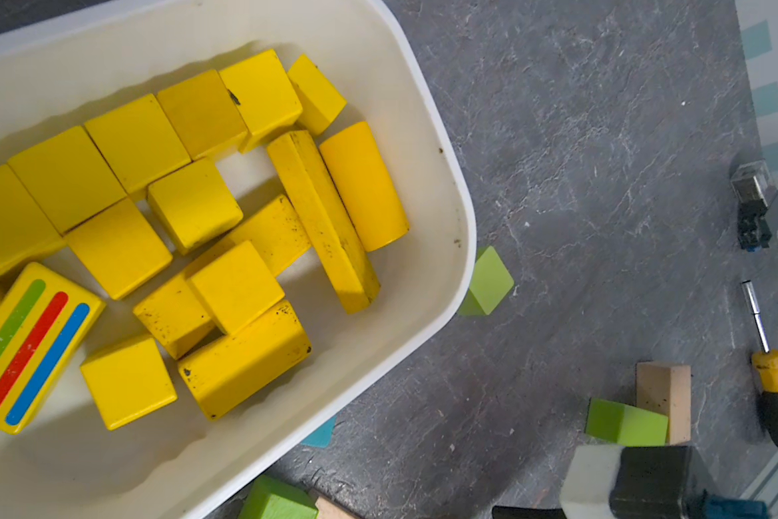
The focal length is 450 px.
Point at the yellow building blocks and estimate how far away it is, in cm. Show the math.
Position in the image: (132, 135)
Edge pixels: (106, 161), (170, 123)
Size in pixels = √((170 − 106)² + (161 − 123)²) = 74 px
Physical size ≈ 3.0 cm
Depth = focal length × physical size ÷ size in pixels = 450 × 3.0 ÷ 74 = 18.2 cm
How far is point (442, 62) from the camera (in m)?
0.29
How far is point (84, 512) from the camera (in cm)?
18.9
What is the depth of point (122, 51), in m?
0.17
